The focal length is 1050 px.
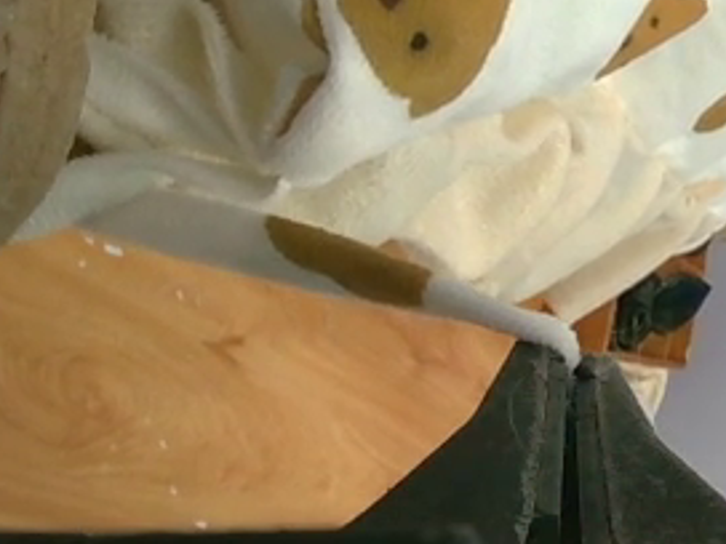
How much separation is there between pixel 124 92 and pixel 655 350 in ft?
2.369

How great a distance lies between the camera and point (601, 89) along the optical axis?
351 mm

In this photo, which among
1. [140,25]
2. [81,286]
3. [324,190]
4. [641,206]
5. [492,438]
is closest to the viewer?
[492,438]

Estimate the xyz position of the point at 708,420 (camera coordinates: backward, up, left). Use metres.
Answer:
(-0.900, -0.134, -0.308)

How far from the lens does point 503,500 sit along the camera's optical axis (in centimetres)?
8.9

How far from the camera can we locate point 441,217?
0.258 metres

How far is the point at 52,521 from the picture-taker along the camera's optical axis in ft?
1.177

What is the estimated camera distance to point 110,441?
37.5 centimetres

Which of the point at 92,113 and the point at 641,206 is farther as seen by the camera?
the point at 641,206

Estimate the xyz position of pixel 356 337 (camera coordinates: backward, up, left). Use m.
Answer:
(-0.500, -0.030, 0.002)

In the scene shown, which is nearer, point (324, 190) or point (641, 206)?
point (324, 190)

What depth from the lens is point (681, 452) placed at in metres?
0.899

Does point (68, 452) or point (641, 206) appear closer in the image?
point (68, 452)

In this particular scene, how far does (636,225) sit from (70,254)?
21.3 centimetres

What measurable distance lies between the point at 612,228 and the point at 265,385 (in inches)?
6.18

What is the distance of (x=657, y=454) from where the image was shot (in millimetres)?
100

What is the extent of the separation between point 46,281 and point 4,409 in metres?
0.039

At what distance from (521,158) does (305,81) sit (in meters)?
0.122

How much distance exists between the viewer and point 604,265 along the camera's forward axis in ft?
1.505

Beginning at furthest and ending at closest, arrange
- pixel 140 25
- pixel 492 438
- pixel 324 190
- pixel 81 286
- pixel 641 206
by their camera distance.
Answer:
1. pixel 641 206
2. pixel 81 286
3. pixel 324 190
4. pixel 140 25
5. pixel 492 438

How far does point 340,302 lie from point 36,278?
0.566 ft

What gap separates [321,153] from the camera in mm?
156

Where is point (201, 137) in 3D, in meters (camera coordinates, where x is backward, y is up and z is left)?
(-0.164, 0.020, 0.024)
